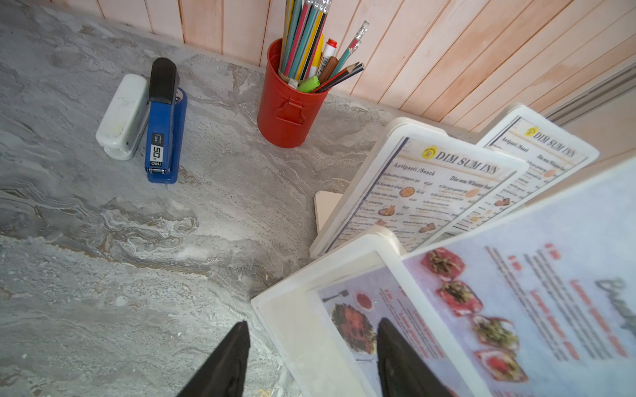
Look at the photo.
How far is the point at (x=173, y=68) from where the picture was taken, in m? 0.290 m
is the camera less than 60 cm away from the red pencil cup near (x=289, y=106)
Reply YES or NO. YES
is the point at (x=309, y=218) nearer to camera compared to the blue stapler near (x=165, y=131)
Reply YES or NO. NO
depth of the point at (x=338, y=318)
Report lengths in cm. 17.5 cm
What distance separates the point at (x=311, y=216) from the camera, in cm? 35.3 cm
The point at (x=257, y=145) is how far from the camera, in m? 0.362 m
